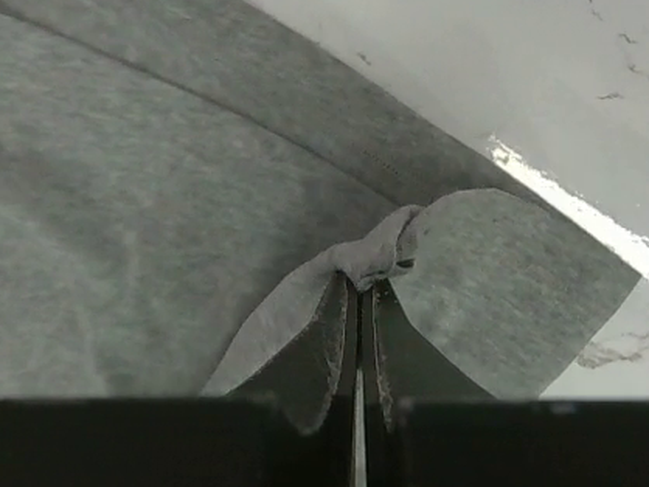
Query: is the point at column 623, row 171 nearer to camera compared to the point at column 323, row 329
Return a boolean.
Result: false
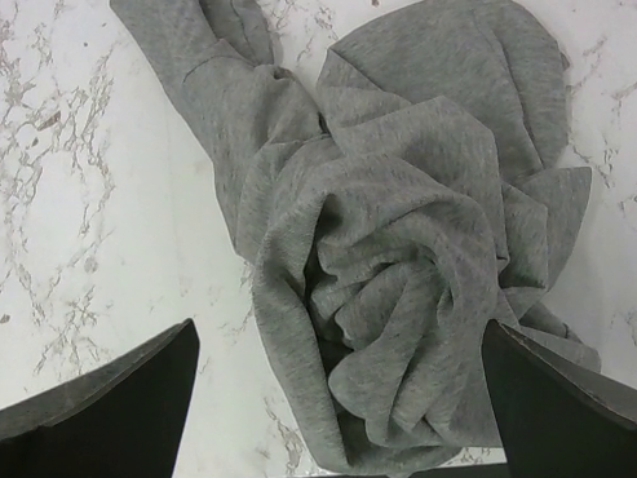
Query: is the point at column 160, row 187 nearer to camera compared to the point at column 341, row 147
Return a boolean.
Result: false
